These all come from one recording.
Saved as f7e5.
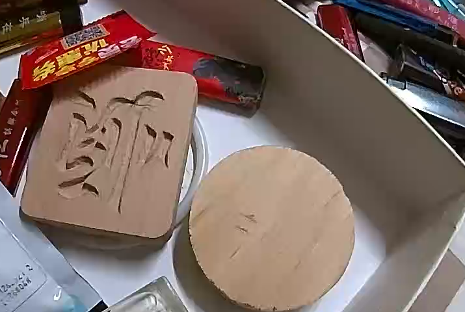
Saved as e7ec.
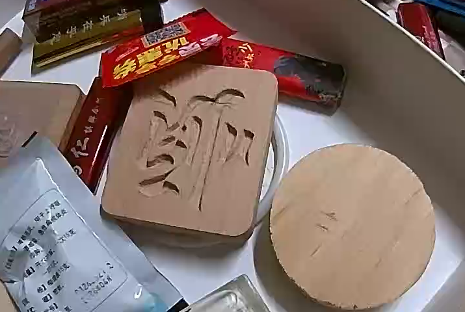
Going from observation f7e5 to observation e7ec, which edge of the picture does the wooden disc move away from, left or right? Left.
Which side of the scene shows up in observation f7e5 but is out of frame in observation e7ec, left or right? Right.
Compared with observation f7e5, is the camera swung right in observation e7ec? No.
